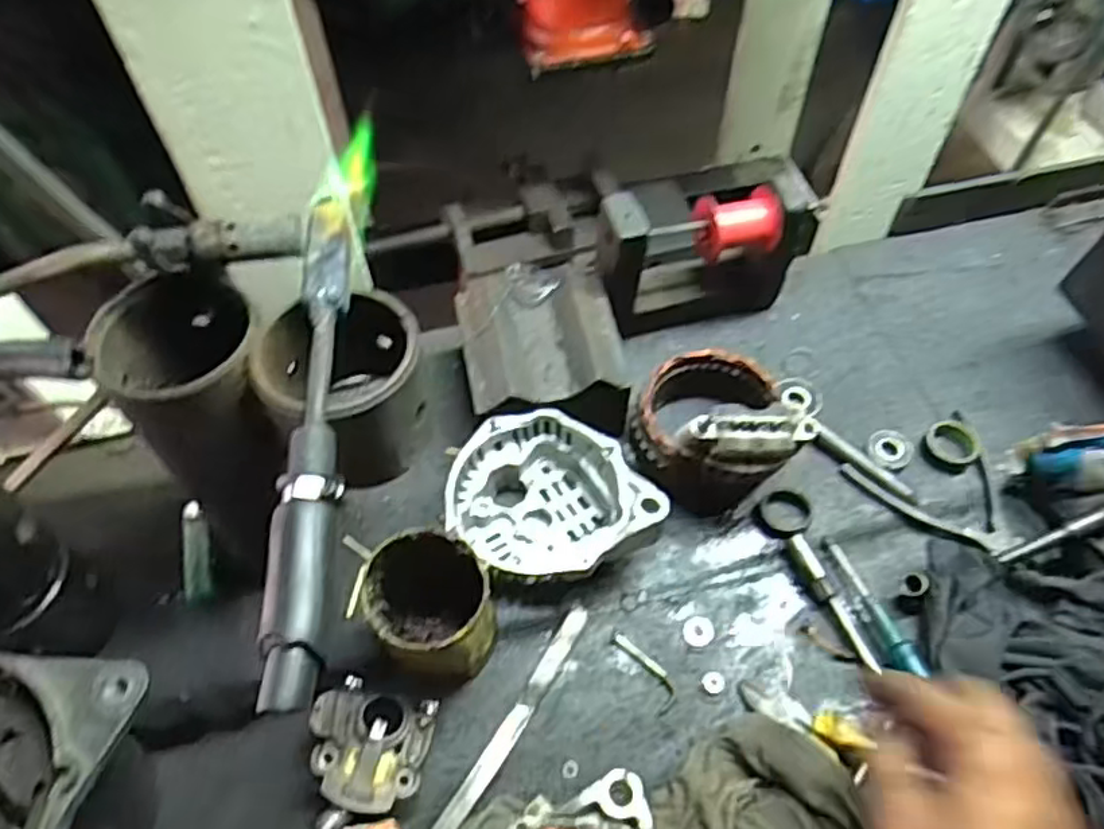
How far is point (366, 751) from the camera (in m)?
0.478
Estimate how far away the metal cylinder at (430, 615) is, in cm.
49.4
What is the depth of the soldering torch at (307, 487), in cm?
37.1
